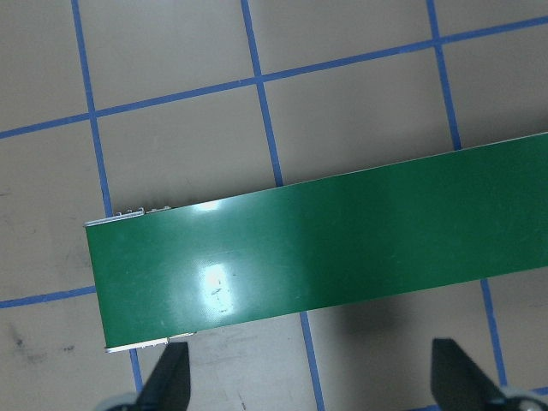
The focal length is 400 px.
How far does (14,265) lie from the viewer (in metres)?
0.560

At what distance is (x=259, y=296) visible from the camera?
1.528 feet

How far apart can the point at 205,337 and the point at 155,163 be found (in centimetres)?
25.1

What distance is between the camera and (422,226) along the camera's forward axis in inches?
18.00

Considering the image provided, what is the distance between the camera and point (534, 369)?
1.684ft

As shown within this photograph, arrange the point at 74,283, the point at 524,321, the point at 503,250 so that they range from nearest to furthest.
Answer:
the point at 503,250
the point at 524,321
the point at 74,283

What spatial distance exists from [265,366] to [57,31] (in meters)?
0.555

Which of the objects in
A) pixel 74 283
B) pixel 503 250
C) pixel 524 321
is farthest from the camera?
pixel 74 283

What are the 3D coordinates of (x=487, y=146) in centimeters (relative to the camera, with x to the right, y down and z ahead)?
(24.0, -6.5, 45.4)

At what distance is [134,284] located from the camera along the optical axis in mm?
476

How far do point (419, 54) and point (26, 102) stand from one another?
554 millimetres

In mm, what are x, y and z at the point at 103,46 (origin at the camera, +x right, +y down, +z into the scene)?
(-249, -222, 559)

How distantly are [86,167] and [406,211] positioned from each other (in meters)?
0.433

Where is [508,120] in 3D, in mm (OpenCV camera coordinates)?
(303, -110, 522)

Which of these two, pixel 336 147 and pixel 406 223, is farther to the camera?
pixel 336 147

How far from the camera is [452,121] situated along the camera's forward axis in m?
0.527

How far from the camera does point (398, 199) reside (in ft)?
1.505

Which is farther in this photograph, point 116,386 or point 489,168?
point 116,386

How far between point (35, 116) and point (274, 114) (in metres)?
0.342

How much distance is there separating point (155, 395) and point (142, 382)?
50.0 cm

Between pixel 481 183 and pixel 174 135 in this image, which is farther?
pixel 174 135

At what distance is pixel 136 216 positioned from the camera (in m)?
0.476

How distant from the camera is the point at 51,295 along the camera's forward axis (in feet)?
1.824
